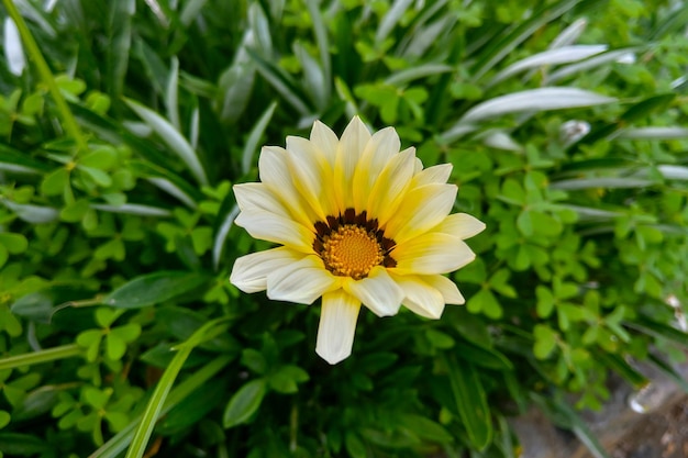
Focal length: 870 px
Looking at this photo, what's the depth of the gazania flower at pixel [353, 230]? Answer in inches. 10.4 inches
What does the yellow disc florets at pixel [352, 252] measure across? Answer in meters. 0.019 meters
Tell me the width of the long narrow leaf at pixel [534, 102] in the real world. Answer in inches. 0.4 inches
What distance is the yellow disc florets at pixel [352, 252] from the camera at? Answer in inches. 10.3 inches
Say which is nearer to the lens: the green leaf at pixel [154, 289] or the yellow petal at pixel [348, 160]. the yellow petal
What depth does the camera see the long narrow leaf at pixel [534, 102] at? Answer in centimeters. 35.6 centimeters
